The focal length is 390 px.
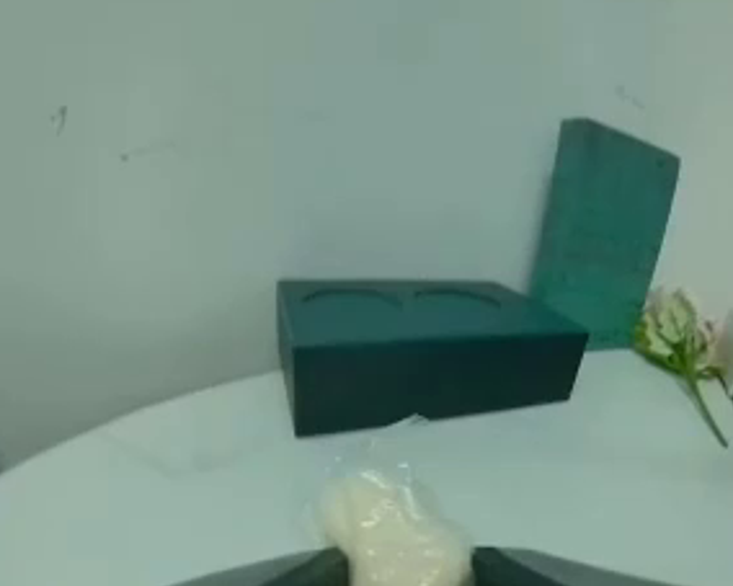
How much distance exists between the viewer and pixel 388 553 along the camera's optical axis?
0.091 meters

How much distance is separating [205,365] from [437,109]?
329mm

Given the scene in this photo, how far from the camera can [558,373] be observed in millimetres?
295

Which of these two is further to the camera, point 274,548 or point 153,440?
point 153,440

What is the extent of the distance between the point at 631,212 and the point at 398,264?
0.268 metres

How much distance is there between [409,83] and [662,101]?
35.9 cm

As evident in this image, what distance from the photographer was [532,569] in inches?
3.00

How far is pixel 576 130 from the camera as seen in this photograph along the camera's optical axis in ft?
1.148

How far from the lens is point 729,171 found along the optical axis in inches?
19.44

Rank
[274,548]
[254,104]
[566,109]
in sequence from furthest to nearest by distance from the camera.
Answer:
[566,109] → [254,104] → [274,548]

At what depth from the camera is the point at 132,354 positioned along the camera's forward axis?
34.1cm

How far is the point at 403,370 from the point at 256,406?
116 millimetres

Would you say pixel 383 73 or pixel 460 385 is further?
pixel 383 73

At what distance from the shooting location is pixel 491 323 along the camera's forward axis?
28.8 centimetres

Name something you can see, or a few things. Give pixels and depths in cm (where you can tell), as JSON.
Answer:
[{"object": "green case", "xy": [605, 233], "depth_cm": 38.1}, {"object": "flower sprig", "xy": [682, 342], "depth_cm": 37.2}, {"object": "clear wrapper", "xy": [393, 569]}, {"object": "dark blue box", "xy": [424, 352], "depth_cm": 25.3}]

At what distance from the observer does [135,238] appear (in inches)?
12.46

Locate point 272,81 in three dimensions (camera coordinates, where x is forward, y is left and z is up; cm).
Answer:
(31.3, 7.9, 17.8)

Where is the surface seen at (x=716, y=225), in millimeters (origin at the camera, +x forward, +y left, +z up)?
(522, -586, 137)
